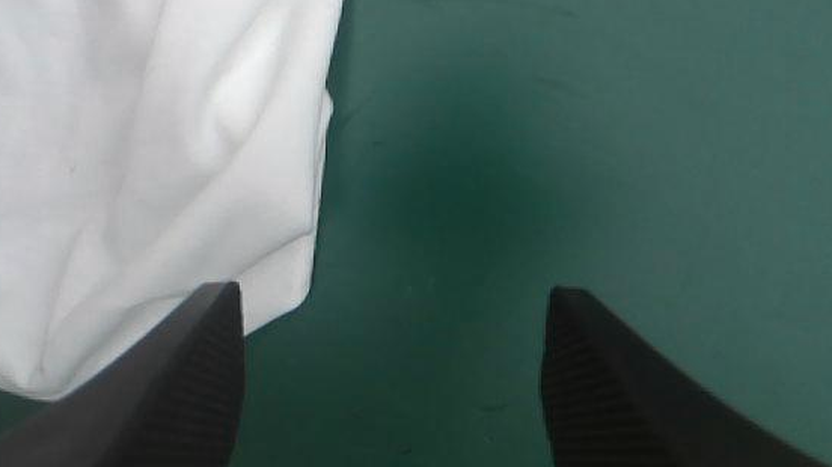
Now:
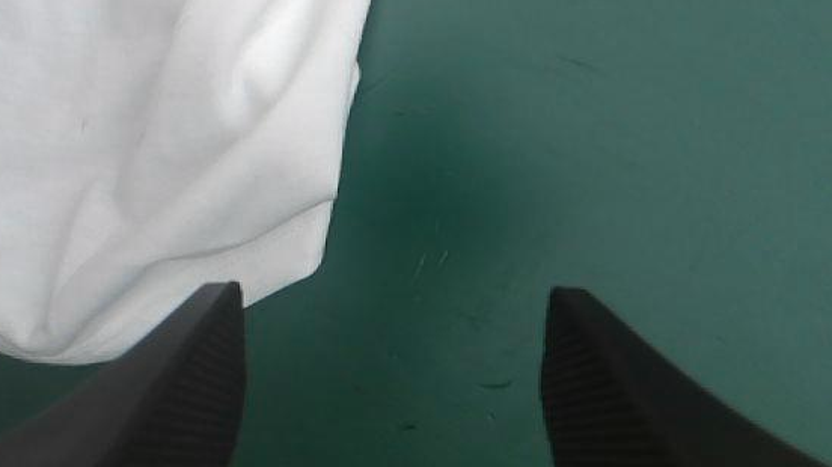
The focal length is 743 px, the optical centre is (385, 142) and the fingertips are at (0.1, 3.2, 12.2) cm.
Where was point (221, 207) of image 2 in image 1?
[202, 246]
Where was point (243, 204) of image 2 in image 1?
[222, 242]
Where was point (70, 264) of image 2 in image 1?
[63, 306]
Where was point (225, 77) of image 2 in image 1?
[194, 121]
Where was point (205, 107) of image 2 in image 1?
[178, 151]
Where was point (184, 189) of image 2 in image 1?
[164, 230]
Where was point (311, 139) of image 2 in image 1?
[283, 175]
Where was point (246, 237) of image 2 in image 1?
[229, 273]
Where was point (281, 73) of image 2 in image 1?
[249, 113]
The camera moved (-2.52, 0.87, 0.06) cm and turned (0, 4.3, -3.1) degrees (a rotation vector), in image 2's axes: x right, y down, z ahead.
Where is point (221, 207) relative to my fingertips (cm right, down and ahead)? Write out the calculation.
In image 1: (202, 246)
Lens distortion: small
Without the rotation = (202, 246) rotated by (0, -4.3, 3.1) degrees = (136, 236)
Parallax in x = 136 - 221 = -85 px
Pixels from centre = 136 - 385 = -249 px
Depth = (focal length * move right - pixels from centre * move ahead) / parallax = (743 * (-2.52) - (-249) * 0.06) / (-85) = (-1872.36 - (-14.94)) / (-85) = -1857.42 / (-85) = 21.9 cm
Right of the camera = (x - centre x) * depth / focal length = (221 - 385) * 21.9 / 743 = -4.8 cm
Down from the camera = (y - centre y) * depth / focal length = (207 - 142) * 21.9 / 743 = 1.9 cm
Offset = (right, down, depth) - fingertips = (-4.8, 1.9, 21.9) - (0.1, 3.2, 12.2) = (-4.9, -1.3, 9.7) cm
If I closed now, would that point be between the fingertips? no
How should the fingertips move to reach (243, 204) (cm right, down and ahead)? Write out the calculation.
In image 1: (222, 242)
Lens distortion: small
Without the rotation = (222, 242) rotated by (0, -4.3, 3.1) degrees = (157, 233)
Parallax in x = 157 - 243 = -86 px
Pixels from centre = 157 - 385 = -228 px
Depth = (focal length * move right - pixels from centre * move ahead) / parallax = (743 * (-2.52) - (-228) * 0.06) / (-86) = (-1872.36 - (-13.68)) / (-86) = -1858.68 / (-86) = 21.6 cm
Right of the camera = (x - centre x) * depth / focal length = (243 - 385) * 21.6 / 743 = -4.1 cm
Down from the camera = (y - centre y) * depth / focal length = (204 - 142) * 21.6 / 743 = 1.8 cm
Offset = (right, down, depth) - fingertips = (-4.1, 1.8, 21.6) - (0.1, 3.2, 12.2) = (-4.2, -1.4, 9.4) cm
If I closed now, would that point be between the fingertips? no
